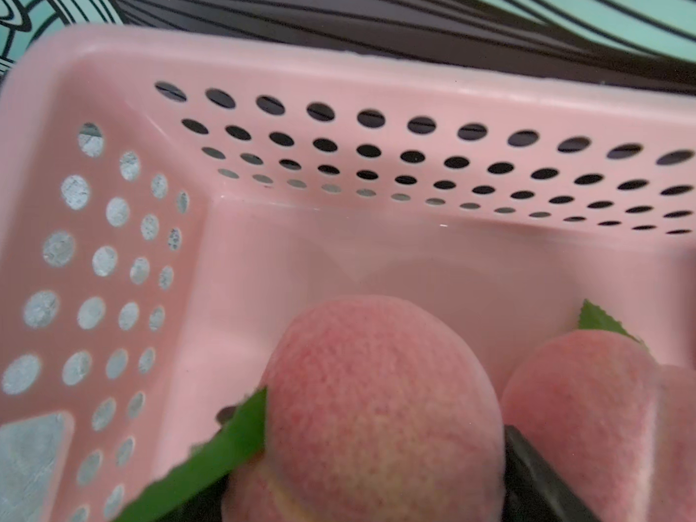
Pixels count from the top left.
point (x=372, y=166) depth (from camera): 12 cm
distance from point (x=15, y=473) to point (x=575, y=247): 26 cm
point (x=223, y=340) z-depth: 15 cm
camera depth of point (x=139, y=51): 9 cm
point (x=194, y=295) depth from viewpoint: 15 cm
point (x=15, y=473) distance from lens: 15 cm
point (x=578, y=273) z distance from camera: 15 cm
